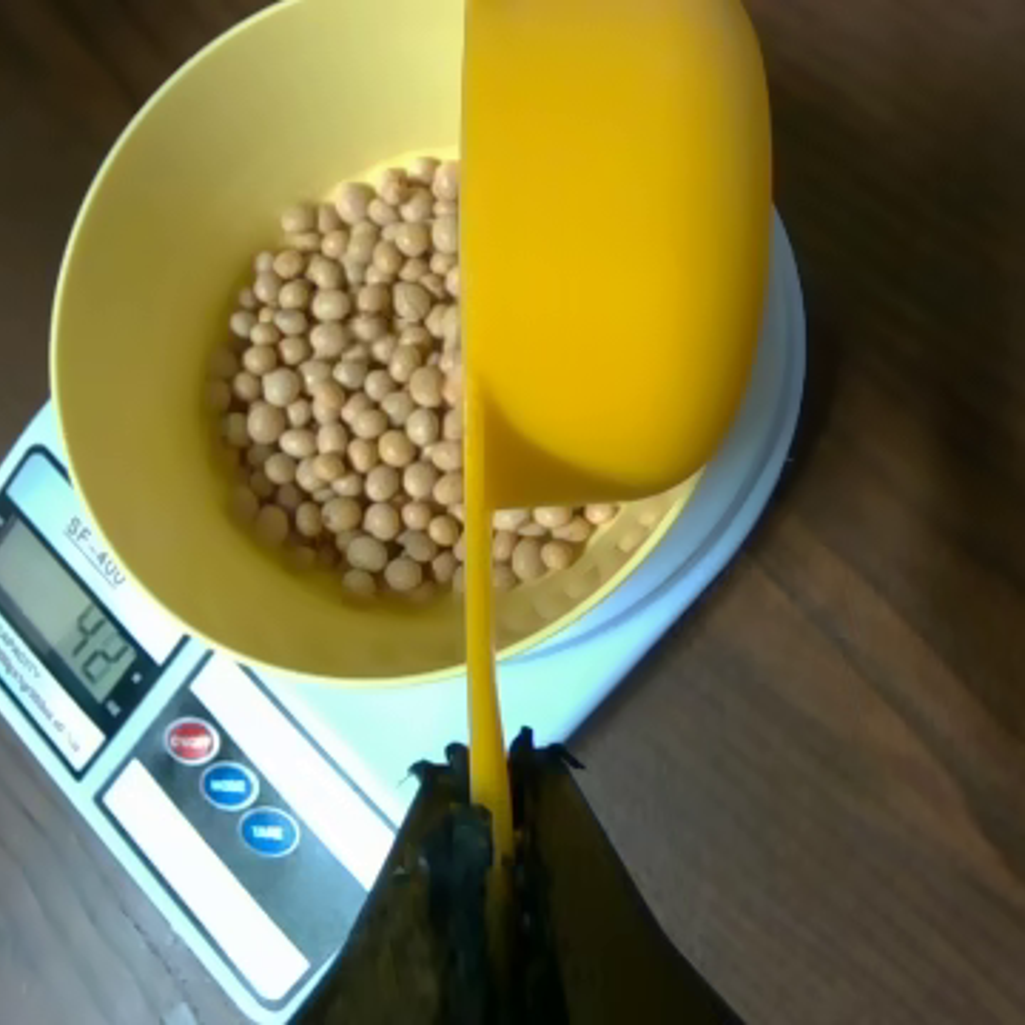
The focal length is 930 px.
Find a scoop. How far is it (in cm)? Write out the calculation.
Position in the image: (613, 118)
Edges: (462, 261), (764, 261)
Size in pixels = 764 - 462 = 302 px
Real size ≈ 3.2 cm
Distance from the camera = focal length · real size / size in pixels = 930 · 3.2 / 302 = 9.9 cm
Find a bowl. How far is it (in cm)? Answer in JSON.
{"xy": [317, 95], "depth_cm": 17.4}
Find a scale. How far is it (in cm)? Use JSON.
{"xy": [229, 767], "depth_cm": 21.4}
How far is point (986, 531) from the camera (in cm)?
20.0
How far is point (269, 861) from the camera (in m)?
0.210
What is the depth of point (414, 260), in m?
0.185
